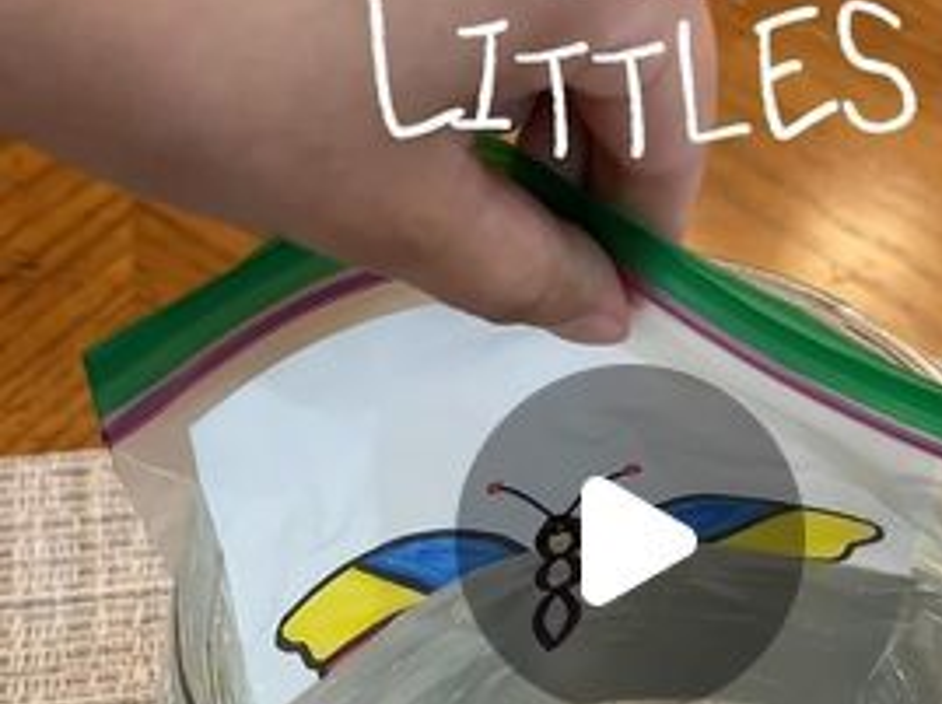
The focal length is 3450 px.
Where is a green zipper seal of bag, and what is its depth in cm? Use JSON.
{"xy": [660, 278], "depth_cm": 54.5}
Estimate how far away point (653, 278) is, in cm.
54.5
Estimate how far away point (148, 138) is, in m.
0.502
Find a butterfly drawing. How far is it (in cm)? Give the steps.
Pixel: (558, 569)
Endpoints: (285, 618), (866, 520)
Size in the image = √((866 − 285)² + (618 − 520)²) = 589 px
Physical size ≈ 10.6 cm
Distance = focal length × physical size / size in the image = 3450 × 10.6 / 589 = 62.1 cm
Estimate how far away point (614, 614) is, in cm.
66.9
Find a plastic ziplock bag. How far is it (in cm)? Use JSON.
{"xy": [404, 432], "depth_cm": 58.2}
